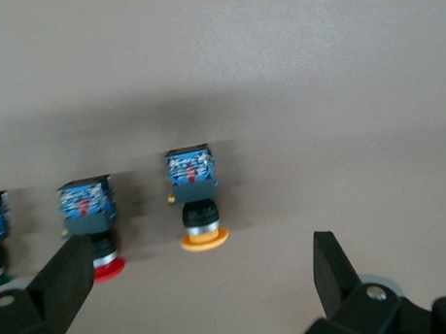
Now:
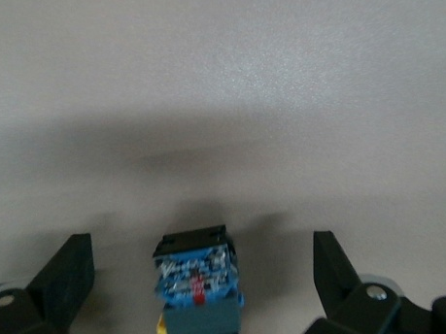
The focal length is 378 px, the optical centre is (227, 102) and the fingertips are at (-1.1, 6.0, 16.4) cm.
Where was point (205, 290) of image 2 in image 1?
[194, 174]
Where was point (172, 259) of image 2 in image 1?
[176, 158]
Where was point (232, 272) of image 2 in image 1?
[210, 165]
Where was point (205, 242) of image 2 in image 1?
[194, 149]
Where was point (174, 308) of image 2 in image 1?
[178, 184]
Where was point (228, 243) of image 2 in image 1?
[208, 150]
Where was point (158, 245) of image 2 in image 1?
[167, 152]
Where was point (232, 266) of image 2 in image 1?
[210, 162]
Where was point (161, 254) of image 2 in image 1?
[169, 156]
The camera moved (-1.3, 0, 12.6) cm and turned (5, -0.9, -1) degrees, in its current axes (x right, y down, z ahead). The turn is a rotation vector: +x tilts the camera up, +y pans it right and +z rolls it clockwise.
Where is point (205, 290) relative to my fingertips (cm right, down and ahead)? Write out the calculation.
Match in image 1: (194, 174)
Lens distortion: small
With the camera's turn undone = (194, 174) rotated by (-5, 0.9, 1) degrees = (198, 208)
Disparity in y = 208 - 290 = -82 px
Pixels from centre = 208 - 102 = 106 px
Depth = (focal length × move down - pixels from centre × move ahead) / disparity = (378 × 0 - 106 × 12.6) / (-82) = (0 - 1335.6) / (-82) = -1335.6 / (-82) = 16.3 cm
Right of the camera = (x - centre x) × depth / focal length = (205 - 227) × 16.3 / 378 = -0.9 cm
Down from the camera = (y - centre y) × depth / focal length = (290 - 102) × 16.3 / 378 = 8.1 cm
Offset = (right, down, depth) - fingertips = (-0.9, 8.1, 16.3) - (-1.1, 6.0, 16.4) = (0.2, 2.1, -0.1) cm
Between the fingers? no
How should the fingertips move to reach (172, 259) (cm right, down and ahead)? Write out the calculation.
Match in image 1: (176, 158)
Lens distortion: small
With the camera's turn undone = (176, 158) rotated by (-5, 0.9, 1) degrees = (180, 191)
Disparity in y = 191 - 259 = -68 px
Pixels from centre = 191 - 102 = 89 px
Depth = (focal length × move down - pixels from centre × move ahead) / disparity = (378 × 0 - 89 × 12.6) / (-68) = (0 - 1121.4) / (-68) = -1121.4 / (-68) = 16.5 cm
Right of the camera = (x - centre x) × depth / focal length = (172 - 227) × 16.5 / 378 = -2.4 cm
Down from the camera = (y - centre y) × depth / focal length = (259 - 102) × 16.5 / 378 = 6.9 cm
Offset = (right, down, depth) - fingertips = (-2.4, 6.9, 16.5) - (-1.1, 6.0, 16.4) = (-1.3, 0.9, 0.1) cm
Between the fingers? yes
